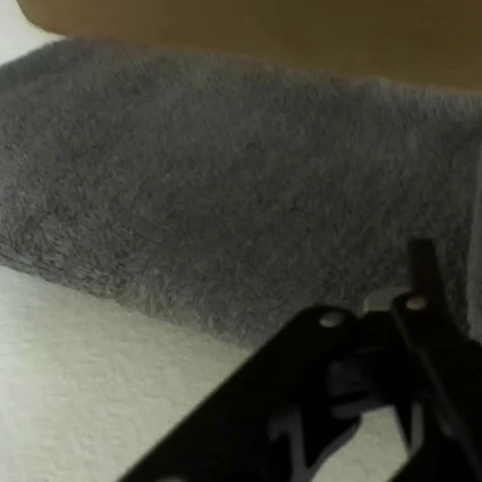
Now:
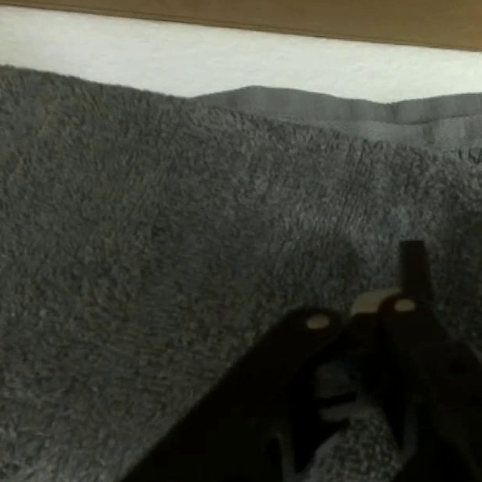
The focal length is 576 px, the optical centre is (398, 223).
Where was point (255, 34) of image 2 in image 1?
hidden
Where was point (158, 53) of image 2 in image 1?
hidden
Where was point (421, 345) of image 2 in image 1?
on the gripper
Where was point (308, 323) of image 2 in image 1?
on the gripper
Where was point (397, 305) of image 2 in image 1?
on the gripper
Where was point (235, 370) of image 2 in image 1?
on the gripper
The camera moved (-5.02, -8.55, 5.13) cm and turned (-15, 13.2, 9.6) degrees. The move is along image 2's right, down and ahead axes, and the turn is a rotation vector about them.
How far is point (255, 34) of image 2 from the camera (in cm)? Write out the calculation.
Same point in image 1: hidden, so can't triangulate
Estimated depth: about 36.7 cm
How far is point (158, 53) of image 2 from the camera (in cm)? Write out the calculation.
Same point in image 1: hidden, so can't triangulate
Estimated depth: about 35.6 cm
